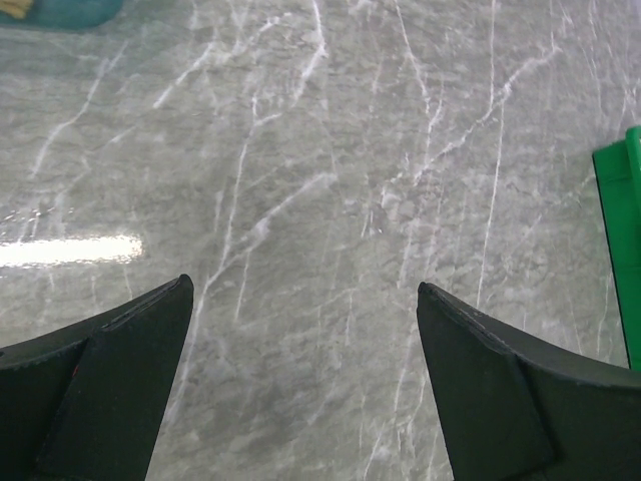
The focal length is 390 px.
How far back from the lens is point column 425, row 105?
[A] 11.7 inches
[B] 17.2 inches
B
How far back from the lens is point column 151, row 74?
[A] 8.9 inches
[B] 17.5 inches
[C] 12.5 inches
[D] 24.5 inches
C
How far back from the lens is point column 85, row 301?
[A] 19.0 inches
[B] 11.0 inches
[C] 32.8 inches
B
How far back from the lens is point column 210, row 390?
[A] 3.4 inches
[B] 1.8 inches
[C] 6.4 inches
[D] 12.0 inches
D
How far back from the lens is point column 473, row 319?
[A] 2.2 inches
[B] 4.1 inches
B
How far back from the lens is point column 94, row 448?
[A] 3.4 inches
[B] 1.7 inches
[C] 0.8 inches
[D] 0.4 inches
A
